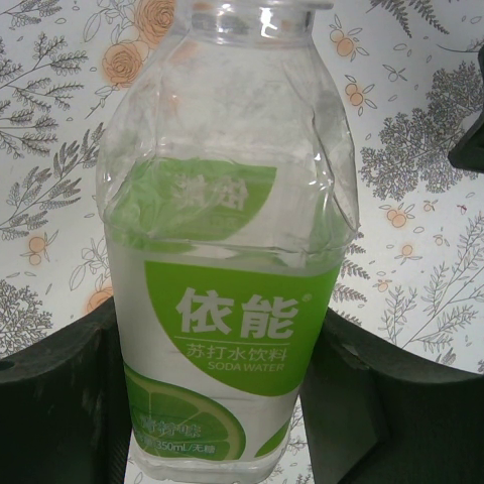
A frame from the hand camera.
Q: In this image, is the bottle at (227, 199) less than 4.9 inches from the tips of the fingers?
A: Yes
